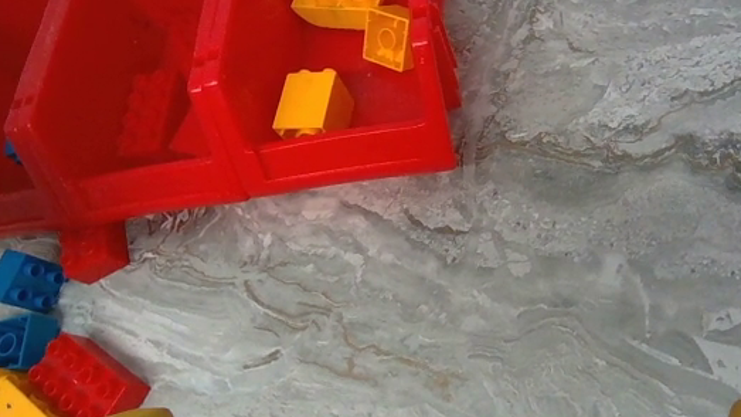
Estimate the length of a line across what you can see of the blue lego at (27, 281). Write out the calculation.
Actual span ≈ 3.0 cm
Edges: (20, 306), (34, 257)
Span in the image = √((34 - 20)² + (306 - 257)²) = 51 px
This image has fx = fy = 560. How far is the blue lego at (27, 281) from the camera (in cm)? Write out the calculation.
Depth = focal length · actual span / span in the image = 560 · 3.0 / 51 = 32.9 cm
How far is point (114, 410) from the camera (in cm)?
29.6
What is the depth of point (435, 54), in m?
0.275
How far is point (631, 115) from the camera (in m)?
0.301
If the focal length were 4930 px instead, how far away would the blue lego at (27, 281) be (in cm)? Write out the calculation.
Depth = focal length · actual span / span in the image = 4930 · 3.0 / 51 = 290.0 cm
